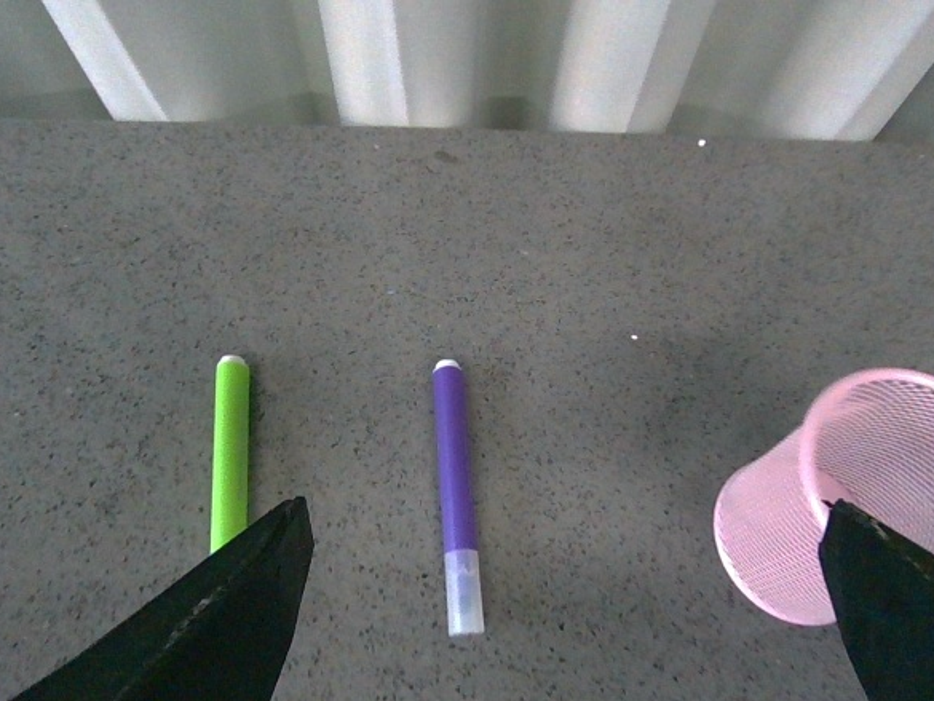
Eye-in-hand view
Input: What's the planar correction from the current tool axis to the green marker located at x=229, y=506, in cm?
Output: left 13.2 centimetres, then down 11.7 centimetres
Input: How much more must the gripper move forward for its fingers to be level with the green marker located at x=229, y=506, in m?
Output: ~0.143 metres
